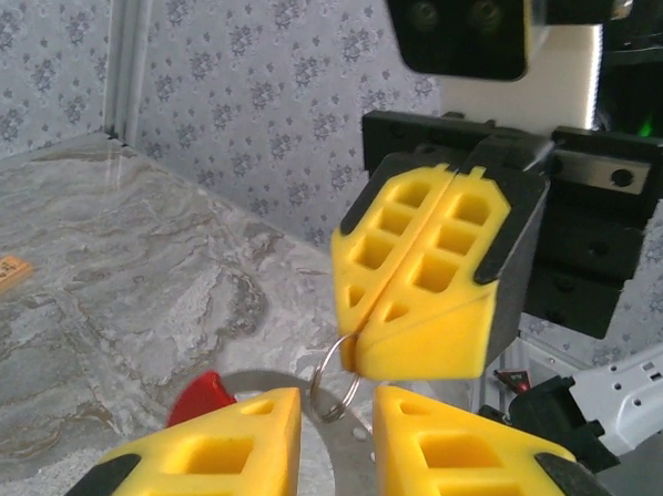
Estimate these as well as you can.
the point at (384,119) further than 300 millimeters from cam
No.
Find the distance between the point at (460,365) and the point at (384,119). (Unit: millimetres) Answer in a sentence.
The distance of the point at (460,365) from the point at (384,119) is about 92 millimeters.
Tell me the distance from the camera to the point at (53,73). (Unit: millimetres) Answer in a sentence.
From the viewpoint of this photo, the point at (53,73) is 642 millimeters away.
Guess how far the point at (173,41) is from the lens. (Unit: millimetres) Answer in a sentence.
The camera is separated from the point at (173,41) by 715 millimeters.
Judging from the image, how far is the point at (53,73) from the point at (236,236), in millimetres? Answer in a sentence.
The 3D distance between the point at (53,73) and the point at (236,236) comes to 366 millimeters.
